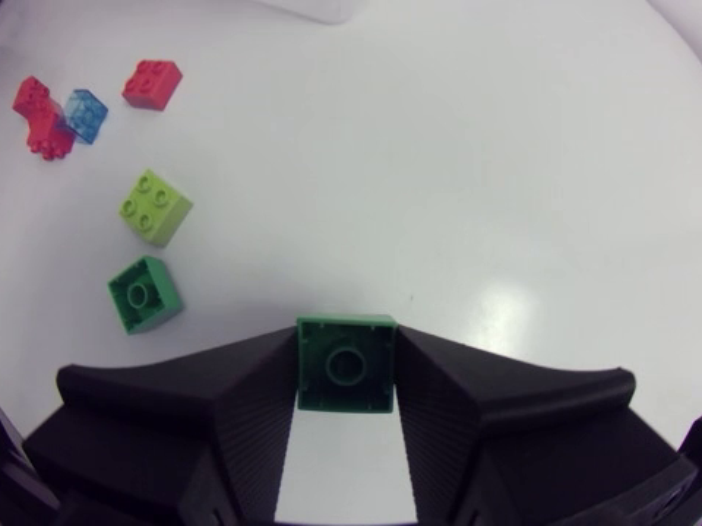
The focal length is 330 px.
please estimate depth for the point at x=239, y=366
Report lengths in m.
about 0.060 meters
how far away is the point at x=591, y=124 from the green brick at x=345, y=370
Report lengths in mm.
about 253 millimeters
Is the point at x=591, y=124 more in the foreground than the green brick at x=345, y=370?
nope
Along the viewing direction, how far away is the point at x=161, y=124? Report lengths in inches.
about 7.2 inches
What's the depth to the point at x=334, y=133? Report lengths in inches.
about 7.2 inches
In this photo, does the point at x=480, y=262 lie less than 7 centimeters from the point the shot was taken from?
nope
